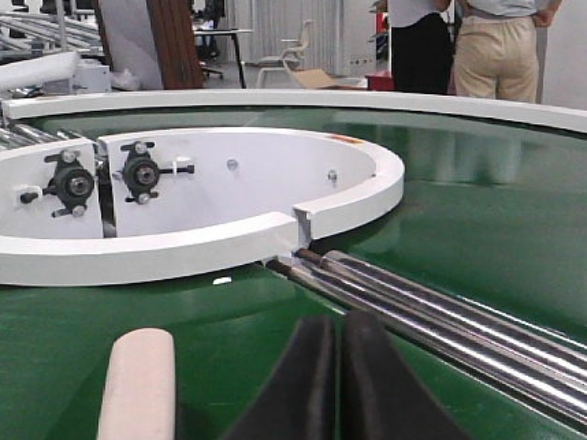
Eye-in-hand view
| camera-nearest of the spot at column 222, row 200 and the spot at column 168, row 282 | spot at column 168, row 282 |
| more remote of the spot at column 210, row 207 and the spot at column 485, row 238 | spot at column 210, row 207 |
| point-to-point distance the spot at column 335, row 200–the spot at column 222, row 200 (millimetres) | 450 |
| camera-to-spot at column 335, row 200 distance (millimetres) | 752 |
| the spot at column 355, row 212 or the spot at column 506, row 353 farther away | spot at column 355, row 212 |
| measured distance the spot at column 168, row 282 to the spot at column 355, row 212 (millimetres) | 222 |
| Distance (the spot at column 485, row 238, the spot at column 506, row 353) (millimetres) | 254 |
